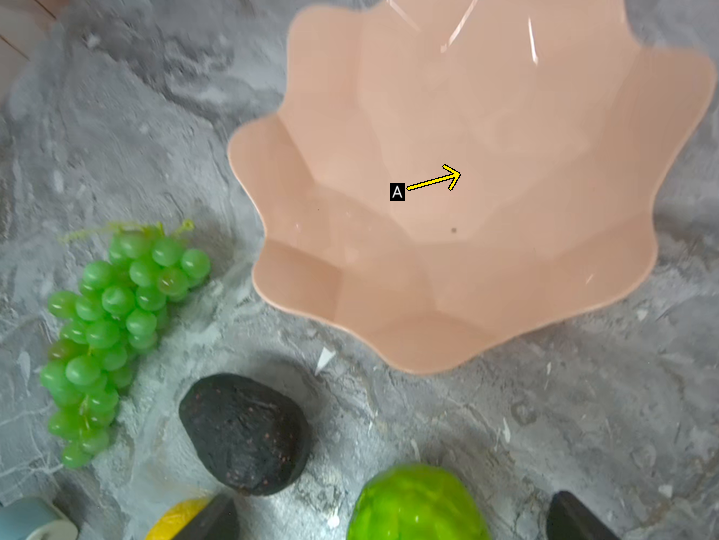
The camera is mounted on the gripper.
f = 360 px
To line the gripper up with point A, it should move 5.1 centimeters to the right and 5.1 centimeters up.
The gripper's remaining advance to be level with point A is 20.1 centimeters.
